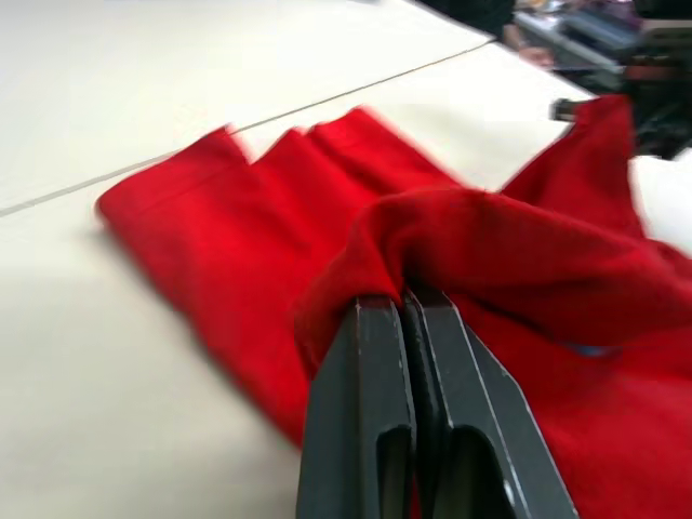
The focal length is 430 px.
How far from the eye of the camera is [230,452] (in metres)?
0.122

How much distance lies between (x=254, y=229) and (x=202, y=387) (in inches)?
2.92

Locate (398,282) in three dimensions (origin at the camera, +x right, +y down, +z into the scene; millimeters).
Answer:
(10, 5, 82)

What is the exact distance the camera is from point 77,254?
6.27 inches

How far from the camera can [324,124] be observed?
0.263 m

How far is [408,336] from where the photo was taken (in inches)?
2.86

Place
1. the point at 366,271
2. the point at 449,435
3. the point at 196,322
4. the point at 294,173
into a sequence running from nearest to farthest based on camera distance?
the point at 449,435, the point at 366,271, the point at 196,322, the point at 294,173

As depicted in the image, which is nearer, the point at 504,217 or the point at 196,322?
the point at 504,217

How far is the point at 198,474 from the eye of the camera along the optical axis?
116mm

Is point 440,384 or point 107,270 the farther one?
point 107,270

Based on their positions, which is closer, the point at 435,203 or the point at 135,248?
the point at 435,203

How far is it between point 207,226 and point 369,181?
10.1 centimetres

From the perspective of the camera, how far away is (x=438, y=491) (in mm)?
60

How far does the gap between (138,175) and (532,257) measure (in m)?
0.173

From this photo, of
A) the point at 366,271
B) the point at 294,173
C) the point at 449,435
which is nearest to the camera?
the point at 449,435

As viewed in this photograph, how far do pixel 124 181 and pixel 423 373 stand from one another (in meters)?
0.174

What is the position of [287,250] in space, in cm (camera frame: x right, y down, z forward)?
(-2.4, -0.3, 18.0)

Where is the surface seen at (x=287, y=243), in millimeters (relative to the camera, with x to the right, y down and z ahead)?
(-24, -6, 183)

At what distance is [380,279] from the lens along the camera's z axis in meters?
0.077

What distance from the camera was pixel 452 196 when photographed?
86 mm

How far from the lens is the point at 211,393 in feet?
0.438

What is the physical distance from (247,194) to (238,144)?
0.123ft

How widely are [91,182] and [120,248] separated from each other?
0.041 m
